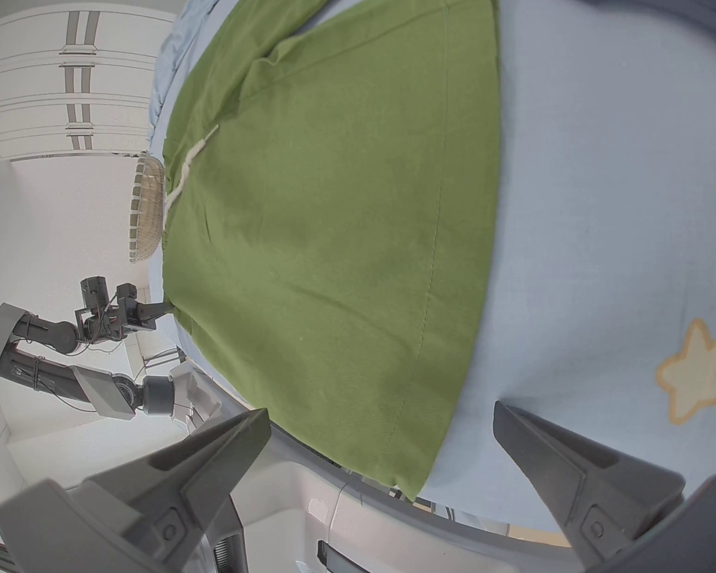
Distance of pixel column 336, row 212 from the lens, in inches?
Close to 4.9 inches.
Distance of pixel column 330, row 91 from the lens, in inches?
Close to 4.7 inches.
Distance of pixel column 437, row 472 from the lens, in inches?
Close to 4.0 inches.
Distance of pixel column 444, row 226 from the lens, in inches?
Close to 3.5 inches.
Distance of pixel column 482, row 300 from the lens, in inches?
Close to 3.3 inches.
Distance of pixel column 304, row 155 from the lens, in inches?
Close to 5.4 inches.
